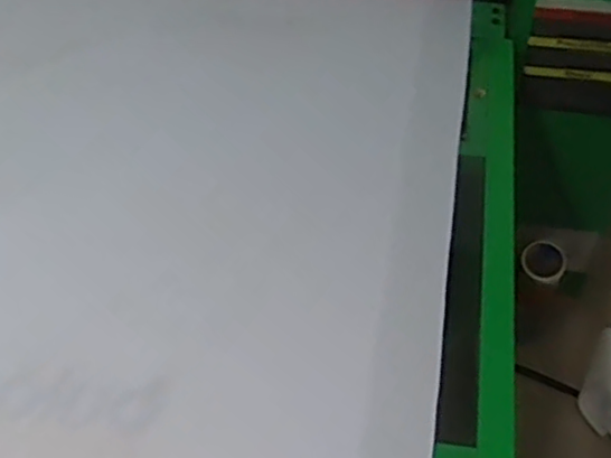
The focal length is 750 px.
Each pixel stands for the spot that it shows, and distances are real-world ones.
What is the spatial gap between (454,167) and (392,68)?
0.219 m

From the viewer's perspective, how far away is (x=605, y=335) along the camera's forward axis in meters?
1.758

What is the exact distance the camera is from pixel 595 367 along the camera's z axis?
1737mm

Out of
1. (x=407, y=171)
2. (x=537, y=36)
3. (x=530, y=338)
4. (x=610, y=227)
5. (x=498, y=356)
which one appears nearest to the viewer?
(x=498, y=356)

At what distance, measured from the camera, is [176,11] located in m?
1.331

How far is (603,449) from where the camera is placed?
157.8 cm

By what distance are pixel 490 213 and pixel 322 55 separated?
0.426 m

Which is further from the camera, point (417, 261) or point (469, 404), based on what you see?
point (417, 261)

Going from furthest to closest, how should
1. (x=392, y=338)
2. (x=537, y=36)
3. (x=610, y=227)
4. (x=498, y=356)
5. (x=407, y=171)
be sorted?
(x=610, y=227) → (x=537, y=36) → (x=407, y=171) → (x=392, y=338) → (x=498, y=356)

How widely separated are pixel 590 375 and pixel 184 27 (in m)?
1.191

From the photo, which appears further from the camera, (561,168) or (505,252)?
(561,168)

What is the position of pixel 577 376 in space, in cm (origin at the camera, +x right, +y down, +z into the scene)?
(63.4, 34.3, 172.2)

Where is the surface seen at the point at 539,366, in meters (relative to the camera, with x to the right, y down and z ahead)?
(0.535, 0.313, 1.694)

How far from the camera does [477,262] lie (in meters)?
0.960

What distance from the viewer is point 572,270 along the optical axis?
173.4 cm

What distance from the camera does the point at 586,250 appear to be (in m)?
1.736

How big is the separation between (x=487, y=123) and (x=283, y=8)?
1.366 ft

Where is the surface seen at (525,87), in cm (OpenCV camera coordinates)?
(39.9, -25.5, 132.0)

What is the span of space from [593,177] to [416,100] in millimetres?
899

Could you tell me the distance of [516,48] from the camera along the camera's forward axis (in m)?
1.248

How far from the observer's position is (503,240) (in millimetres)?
984

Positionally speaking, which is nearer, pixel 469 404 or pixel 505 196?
pixel 469 404

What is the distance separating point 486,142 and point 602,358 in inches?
35.60
